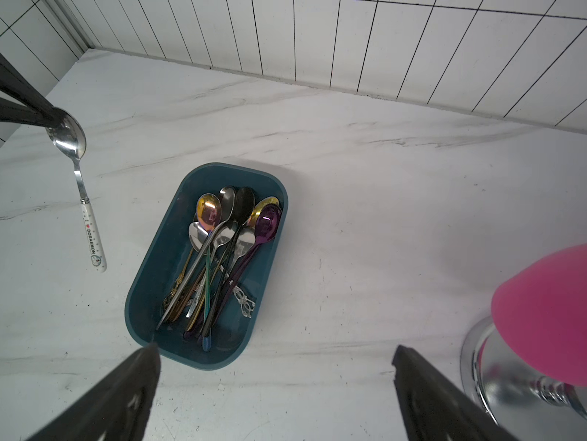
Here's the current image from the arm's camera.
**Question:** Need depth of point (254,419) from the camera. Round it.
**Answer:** It's roughly 29 centimeters from the lens.

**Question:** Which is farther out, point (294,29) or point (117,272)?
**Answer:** Point (294,29), I'd say.

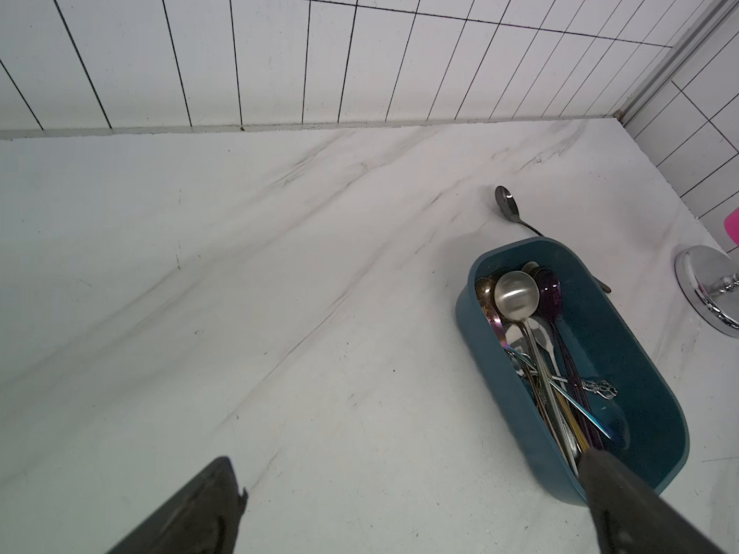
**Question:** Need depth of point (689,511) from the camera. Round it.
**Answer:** It's roughly 35 centimeters from the lens.

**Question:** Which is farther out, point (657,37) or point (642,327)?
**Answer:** Point (657,37), I'd say.

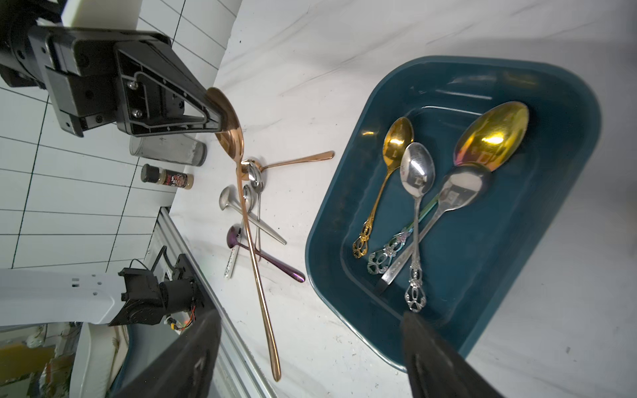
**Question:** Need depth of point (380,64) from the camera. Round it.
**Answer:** It's roughly 30 centimeters from the lens.

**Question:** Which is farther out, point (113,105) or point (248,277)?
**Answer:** Point (248,277), I'd say.

